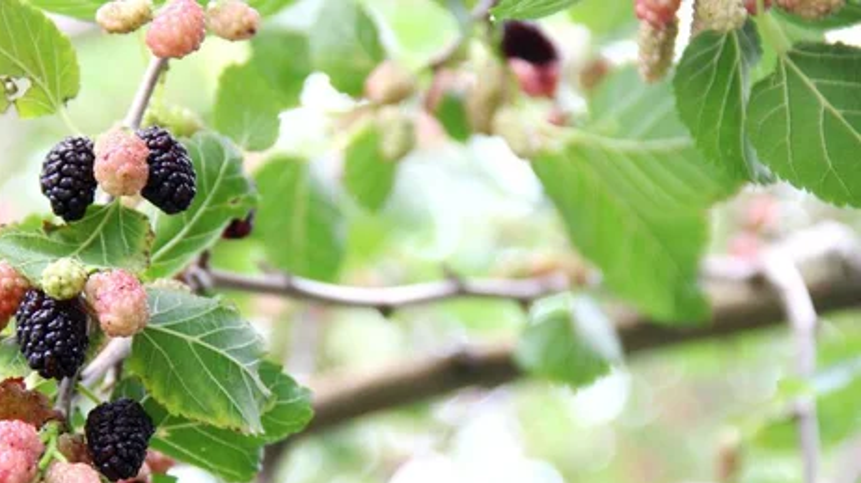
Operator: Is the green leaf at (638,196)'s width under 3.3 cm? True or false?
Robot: False.
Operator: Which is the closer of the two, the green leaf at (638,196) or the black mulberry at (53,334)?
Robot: black mulberry
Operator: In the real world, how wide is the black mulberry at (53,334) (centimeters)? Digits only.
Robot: 1.4
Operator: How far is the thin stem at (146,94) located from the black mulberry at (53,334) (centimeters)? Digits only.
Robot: 6.2
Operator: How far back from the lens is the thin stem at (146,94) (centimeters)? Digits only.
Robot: 38.6
